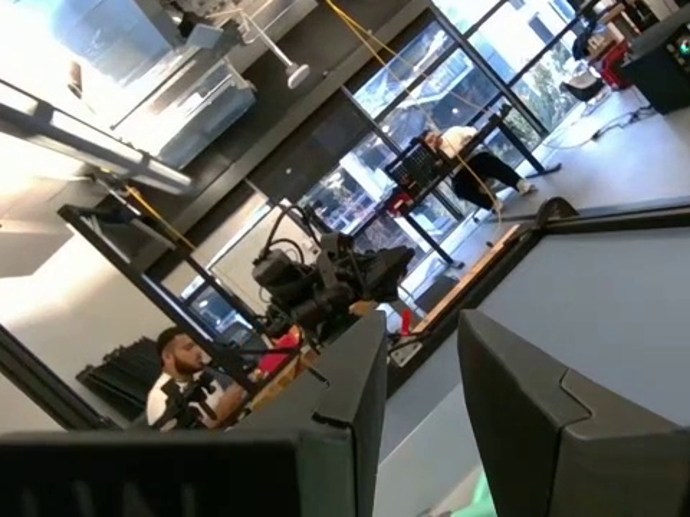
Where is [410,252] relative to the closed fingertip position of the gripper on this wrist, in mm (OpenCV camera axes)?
(75, -28, 565)

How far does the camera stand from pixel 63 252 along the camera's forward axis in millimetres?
3162

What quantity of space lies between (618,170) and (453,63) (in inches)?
61.22

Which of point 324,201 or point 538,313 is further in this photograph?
point 324,201

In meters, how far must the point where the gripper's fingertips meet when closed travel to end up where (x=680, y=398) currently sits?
0.283

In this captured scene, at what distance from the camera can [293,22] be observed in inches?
142.60

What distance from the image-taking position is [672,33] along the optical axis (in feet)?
8.670

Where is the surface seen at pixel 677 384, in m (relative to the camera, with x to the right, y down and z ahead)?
(0.229, 0.087, 0.300)

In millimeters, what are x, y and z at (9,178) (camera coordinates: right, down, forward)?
(-1910, -457, 2844)

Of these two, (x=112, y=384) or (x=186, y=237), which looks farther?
(x=186, y=237)

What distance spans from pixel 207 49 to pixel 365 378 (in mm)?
3535

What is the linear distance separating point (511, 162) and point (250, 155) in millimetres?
2041

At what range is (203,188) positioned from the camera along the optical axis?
3.720 m

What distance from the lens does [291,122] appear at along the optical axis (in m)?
3.674

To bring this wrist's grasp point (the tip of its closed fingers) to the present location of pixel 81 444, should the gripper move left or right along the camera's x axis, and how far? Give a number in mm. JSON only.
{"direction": "left", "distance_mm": 40}

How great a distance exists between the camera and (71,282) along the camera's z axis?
306.5 centimetres

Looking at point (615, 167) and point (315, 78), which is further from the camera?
point (315, 78)

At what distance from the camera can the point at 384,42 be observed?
359.9 centimetres

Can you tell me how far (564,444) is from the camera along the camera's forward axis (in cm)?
5.7

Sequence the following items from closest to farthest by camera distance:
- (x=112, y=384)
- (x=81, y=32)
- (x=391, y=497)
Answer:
(x=391, y=497), (x=81, y=32), (x=112, y=384)

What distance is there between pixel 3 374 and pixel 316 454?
81.5 cm

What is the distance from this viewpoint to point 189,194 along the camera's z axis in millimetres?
3707

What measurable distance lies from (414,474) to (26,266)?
11.847ft

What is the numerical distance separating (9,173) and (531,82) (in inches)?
140.30

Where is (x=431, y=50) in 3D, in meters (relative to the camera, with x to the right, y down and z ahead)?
(0.684, -1.626, 3.603)

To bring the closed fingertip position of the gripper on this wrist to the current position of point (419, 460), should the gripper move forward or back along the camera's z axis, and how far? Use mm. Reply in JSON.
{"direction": "forward", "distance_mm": 331}

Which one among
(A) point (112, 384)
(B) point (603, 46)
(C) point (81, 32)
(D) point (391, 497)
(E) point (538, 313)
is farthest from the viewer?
(B) point (603, 46)
